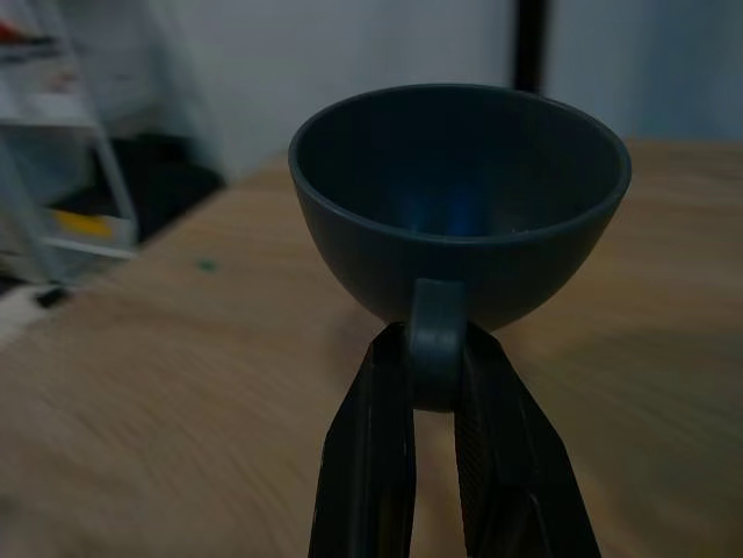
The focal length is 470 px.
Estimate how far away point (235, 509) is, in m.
0.163
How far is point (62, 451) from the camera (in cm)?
18.5
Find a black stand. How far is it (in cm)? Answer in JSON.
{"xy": [499, 514], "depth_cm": 6.6}
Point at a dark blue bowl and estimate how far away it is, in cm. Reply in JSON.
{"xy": [489, 188], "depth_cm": 17.6}
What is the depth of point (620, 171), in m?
0.117
